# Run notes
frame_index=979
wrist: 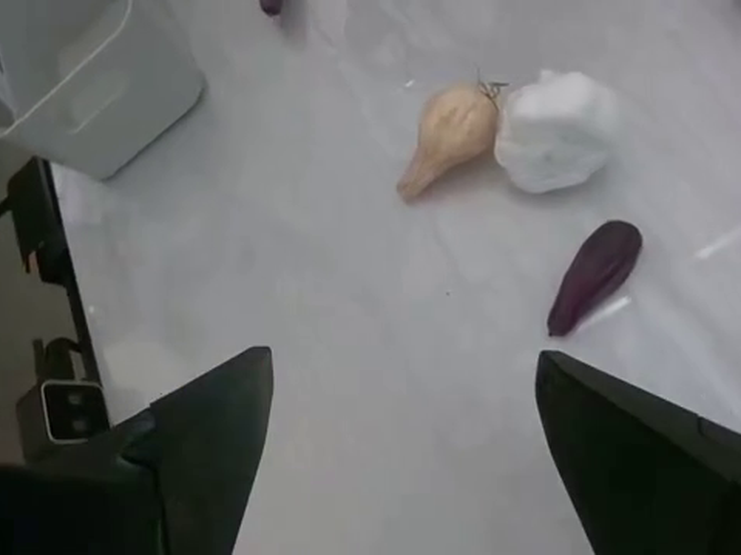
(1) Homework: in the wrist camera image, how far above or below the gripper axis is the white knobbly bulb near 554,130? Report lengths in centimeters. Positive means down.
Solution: -4
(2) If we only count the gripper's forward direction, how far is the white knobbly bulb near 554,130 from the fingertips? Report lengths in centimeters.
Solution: 13
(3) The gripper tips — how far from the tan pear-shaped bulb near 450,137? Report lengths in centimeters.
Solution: 18
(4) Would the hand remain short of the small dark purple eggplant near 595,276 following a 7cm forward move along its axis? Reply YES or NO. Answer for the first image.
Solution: YES
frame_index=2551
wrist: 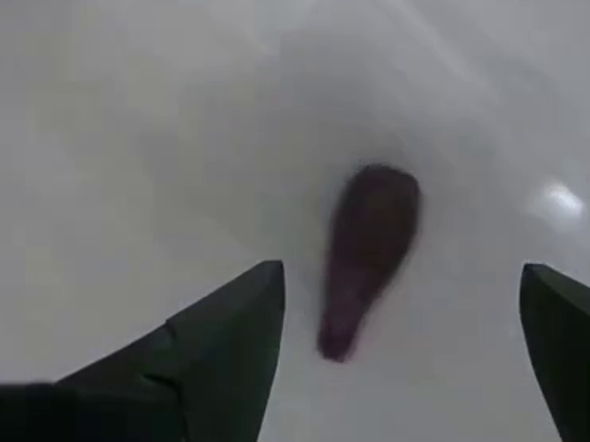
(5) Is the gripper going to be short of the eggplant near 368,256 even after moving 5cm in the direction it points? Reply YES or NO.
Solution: NO
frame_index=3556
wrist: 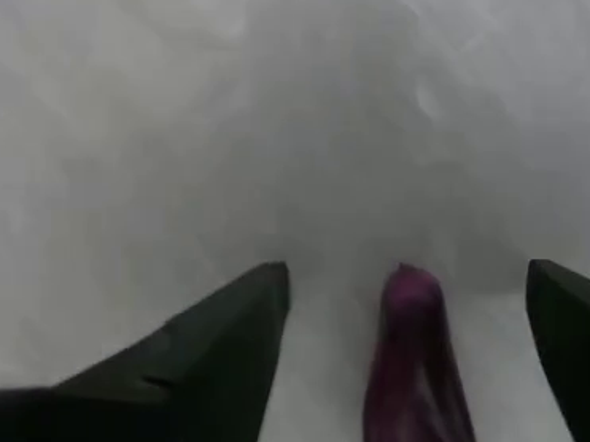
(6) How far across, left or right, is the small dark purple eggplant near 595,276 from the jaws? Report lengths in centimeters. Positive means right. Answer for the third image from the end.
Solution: +9
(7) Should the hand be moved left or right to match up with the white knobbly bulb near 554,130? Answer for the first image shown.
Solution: right
